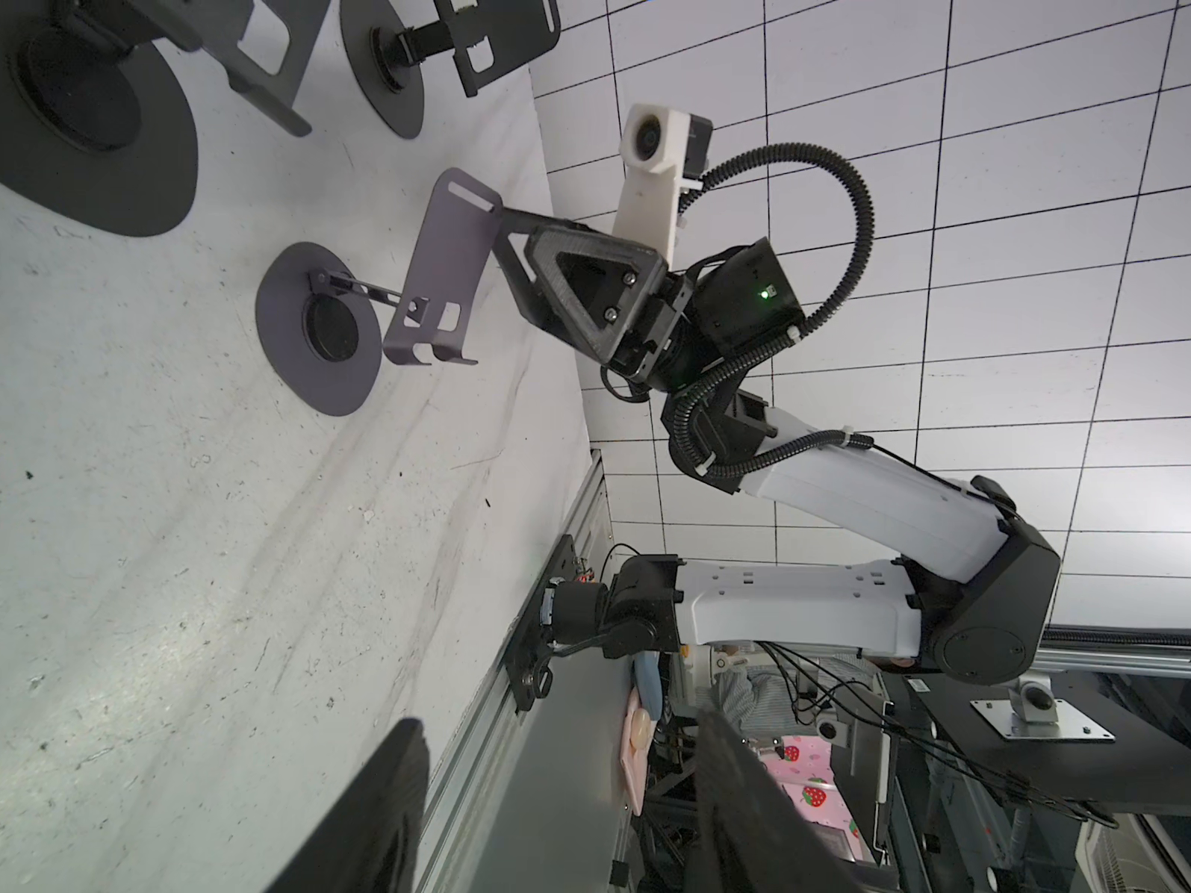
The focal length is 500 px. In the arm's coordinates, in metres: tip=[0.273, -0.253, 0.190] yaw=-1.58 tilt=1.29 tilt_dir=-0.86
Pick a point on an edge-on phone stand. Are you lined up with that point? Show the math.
Edge-on phone stand: at (503, 29)
Going straight down, the gripper lands at: (18, 673)
Error right in the picture ≈ 0.136 m
Error up in the picture ≈ 0.343 m
Picture right, in the arm's axes = (cos(yaw), sin(yaw)) = (cos(-1.58), sin(-1.58)) = (-0.009, -1.000)
Picture up, in the arm's axes = (-sin(yaw), cos(yaw)) = (1.000, -0.009)
Move = error right × picture right + error up × picture up = 0.136 × (-0.009, -1.000) + 0.343 × (1.000, -0.009) = (0.342, -0.139) m
Goal = tip + move = (0.273, -0.253) + (0.342, -0.139) = (0.615, -0.392) m
Length of the move = √(0.342² + (-0.139)²) = 0.369 m
Lined up (within 0.02 m)? 0.369 ≥ 0.02, so no
